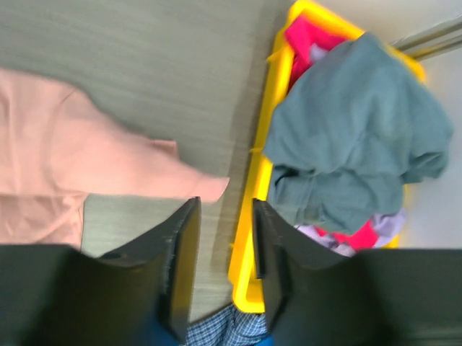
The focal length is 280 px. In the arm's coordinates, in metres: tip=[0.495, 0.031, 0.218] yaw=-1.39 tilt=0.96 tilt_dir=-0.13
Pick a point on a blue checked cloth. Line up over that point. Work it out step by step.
Blue checked cloth: at (232, 327)
Where the gripper would land: (165, 191)
Error right in the image: about 0.083 m
Error up in the image: about -0.169 m
Image right, in the arm's axes = (cos(yaw), sin(yaw)) = (cos(-1.39), sin(-1.39)) = (0.180, -0.984)
Image up, in the arm's axes = (-sin(yaw), cos(yaw)) = (0.984, 0.180)
Move = error right * image right + error up * image up = 0.083 * (0.180, -0.984) + (-0.169) * (0.984, 0.180) = (-0.151, -0.112) m
Target = tip + move = (0.495, 0.031) + (-0.151, -0.112) = (0.344, -0.081) m
Distance to move = sqrt((-0.151)^2 + (-0.112)^2) = 0.188 m
Lined up before the move (within 0.02 m)? 0.188 >= 0.02, so no
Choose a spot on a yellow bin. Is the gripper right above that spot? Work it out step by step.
Yellow bin: at (247, 292)
Where the gripper would land: (165, 191)
Error right in the image: about 0.093 m
Error up in the image: about -0.119 m
Image right, in the arm's axes = (cos(yaw), sin(yaw)) = (cos(-1.39), sin(-1.39)) = (0.180, -0.984)
Image up, in the arm's axes = (-sin(yaw), cos(yaw)) = (0.984, 0.180)
Move = error right * image right + error up * image up = 0.093 * (0.180, -0.984) + (-0.119) * (0.984, 0.180) = (-0.100, -0.113) m
Target = tip + move = (0.495, 0.031) + (-0.100, -0.113) = (0.395, -0.082) m
Distance to move = sqrt((-0.100)^2 + (-0.113)^2) = 0.151 m
Lined up (within 0.02 m)? 0.151 >= 0.02, so no
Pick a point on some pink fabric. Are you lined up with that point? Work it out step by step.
Pink fabric: at (66, 153)
Where the gripper would land: (165, 191)
Error right in the image: about -0.098 m
Error up in the image: about 0.039 m
Image right, in the arm's axes = (cos(yaw), sin(yaw)) = (cos(-1.39), sin(-1.39)) = (0.180, -0.984)
Image up, in the arm's axes = (-sin(yaw), cos(yaw)) = (0.984, 0.180)
Move = error right * image right + error up * image up = -0.098 * (0.180, -0.984) + 0.039 * (0.984, 0.180) = (0.021, 0.103) m
Target = tip + move = (0.495, 0.031) + (0.021, 0.103) = (0.516, 0.134) m
Distance to move = sqrt(0.021^2 + 0.103^2) = 0.105 m
Lined up (within 0.02 m)? 0.105 >= 0.02, so no
